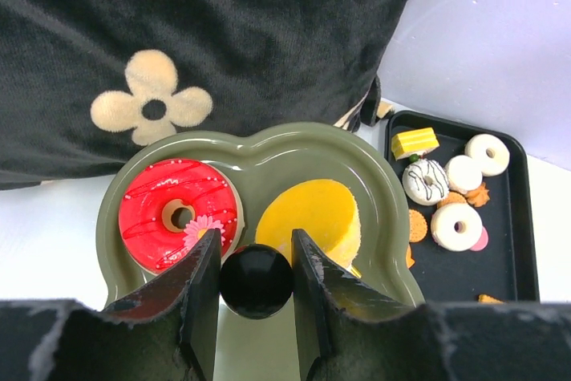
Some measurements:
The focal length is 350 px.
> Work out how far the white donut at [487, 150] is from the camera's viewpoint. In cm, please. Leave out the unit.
54.2
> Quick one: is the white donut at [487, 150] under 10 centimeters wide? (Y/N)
Y
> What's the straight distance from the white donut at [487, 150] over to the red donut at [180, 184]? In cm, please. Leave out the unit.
53.9
